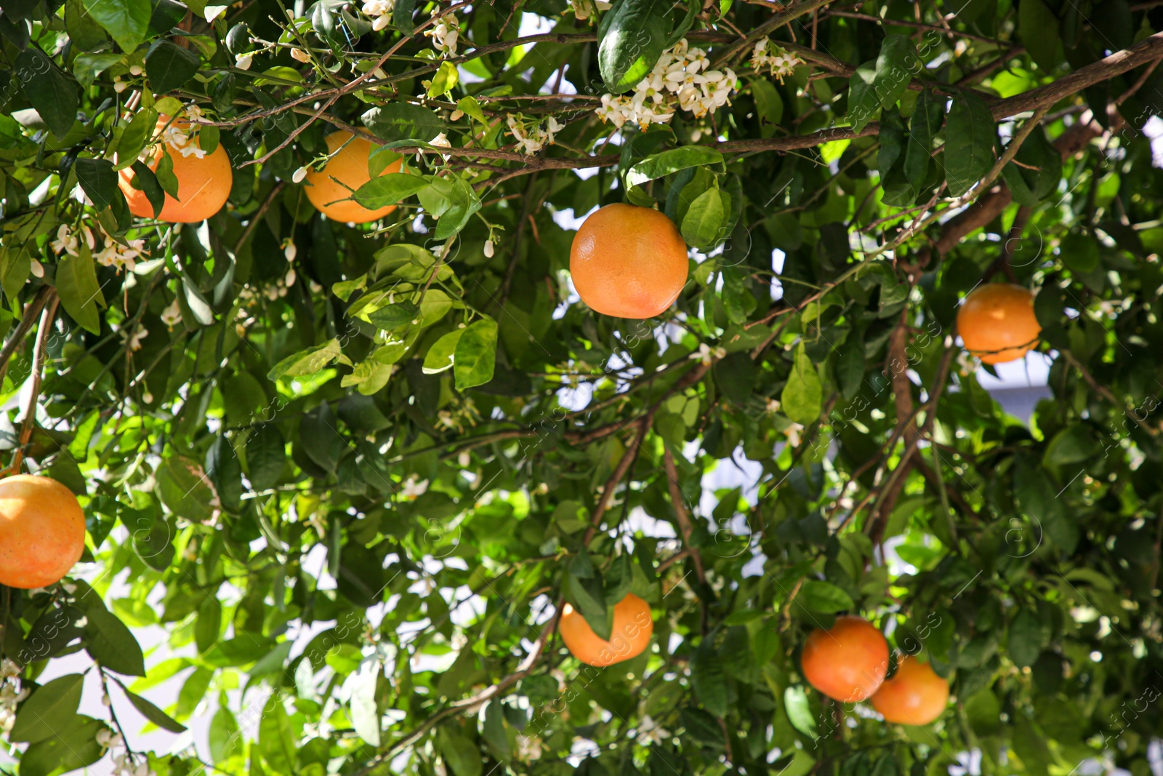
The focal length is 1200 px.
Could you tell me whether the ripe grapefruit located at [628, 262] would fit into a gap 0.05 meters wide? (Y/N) N
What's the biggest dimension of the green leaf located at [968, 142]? 0.080 meters
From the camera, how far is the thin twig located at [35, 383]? 1.077 meters
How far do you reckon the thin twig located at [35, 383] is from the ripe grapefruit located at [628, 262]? 0.548 meters
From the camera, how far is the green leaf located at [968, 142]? 0.974 meters
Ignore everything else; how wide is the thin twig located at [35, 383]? 0.007 meters
